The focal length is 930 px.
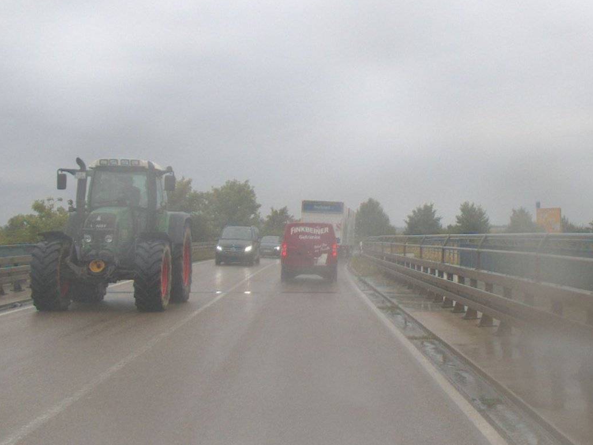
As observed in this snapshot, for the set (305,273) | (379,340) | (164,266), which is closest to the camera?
(379,340)

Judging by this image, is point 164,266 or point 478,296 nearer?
point 478,296

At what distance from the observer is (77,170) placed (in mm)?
20483

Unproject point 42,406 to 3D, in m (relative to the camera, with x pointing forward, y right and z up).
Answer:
(8.01, -2.15, -1.49)

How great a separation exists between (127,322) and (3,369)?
5.06 m

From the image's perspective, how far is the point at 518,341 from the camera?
11.8 m

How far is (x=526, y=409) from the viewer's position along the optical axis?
792 centimetres

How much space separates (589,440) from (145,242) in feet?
46.2

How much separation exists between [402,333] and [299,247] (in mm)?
15660

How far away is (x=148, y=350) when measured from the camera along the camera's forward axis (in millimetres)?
11561

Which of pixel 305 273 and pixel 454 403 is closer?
pixel 454 403

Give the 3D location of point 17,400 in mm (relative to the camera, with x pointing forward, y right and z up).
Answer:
(8250, -2444, -1483)

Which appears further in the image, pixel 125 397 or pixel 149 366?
pixel 149 366

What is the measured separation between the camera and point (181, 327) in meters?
14.5

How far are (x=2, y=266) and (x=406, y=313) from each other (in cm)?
985

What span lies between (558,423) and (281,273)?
22.3m

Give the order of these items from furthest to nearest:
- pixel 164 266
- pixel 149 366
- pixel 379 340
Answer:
pixel 164 266 > pixel 379 340 > pixel 149 366

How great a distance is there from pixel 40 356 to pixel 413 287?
14.2 metres

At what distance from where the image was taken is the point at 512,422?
24.3 feet

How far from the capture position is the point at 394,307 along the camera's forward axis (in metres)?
19.5

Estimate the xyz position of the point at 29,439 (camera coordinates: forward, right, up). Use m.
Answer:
(6.67, -1.89, -1.47)

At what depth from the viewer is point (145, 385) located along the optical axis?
907cm

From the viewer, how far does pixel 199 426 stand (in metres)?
7.27
